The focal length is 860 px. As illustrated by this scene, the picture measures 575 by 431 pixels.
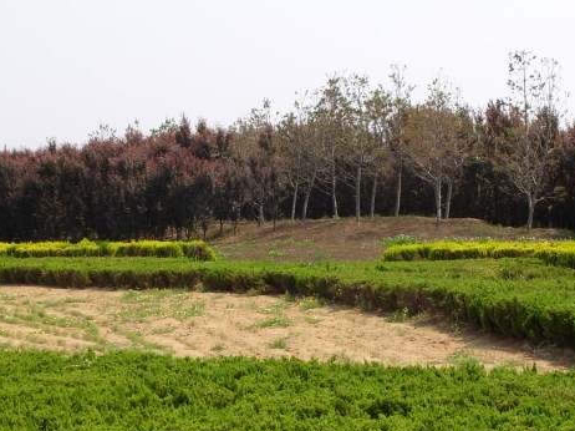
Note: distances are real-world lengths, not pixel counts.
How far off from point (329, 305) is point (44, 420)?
757cm

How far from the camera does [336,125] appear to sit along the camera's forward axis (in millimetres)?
32762

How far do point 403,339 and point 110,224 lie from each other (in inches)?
889

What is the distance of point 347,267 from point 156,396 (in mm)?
8594

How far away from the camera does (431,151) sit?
2789 cm

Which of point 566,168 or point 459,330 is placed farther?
point 566,168

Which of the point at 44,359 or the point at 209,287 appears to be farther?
the point at 209,287

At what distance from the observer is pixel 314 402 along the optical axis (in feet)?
18.1

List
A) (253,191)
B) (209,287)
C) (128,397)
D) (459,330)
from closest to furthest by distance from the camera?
(128,397) → (459,330) → (209,287) → (253,191)

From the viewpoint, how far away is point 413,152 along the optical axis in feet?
95.7

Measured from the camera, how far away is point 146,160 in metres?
31.7

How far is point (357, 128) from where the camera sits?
108 feet

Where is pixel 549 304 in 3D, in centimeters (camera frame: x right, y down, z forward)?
(276, 94, 896)

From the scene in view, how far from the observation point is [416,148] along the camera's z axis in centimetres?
2912

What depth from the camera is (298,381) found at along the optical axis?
246 inches

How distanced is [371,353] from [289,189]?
28.8m

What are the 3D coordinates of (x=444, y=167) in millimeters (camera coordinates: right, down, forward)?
(5248, -1569, 28795)

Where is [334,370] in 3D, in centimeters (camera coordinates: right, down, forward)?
(36, 118, 647)

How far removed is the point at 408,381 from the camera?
5.98 metres

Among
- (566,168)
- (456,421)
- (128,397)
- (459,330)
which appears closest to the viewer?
(456,421)

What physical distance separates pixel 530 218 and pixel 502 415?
64.0 feet

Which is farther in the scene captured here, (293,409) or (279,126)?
(279,126)

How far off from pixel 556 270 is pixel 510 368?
678 cm
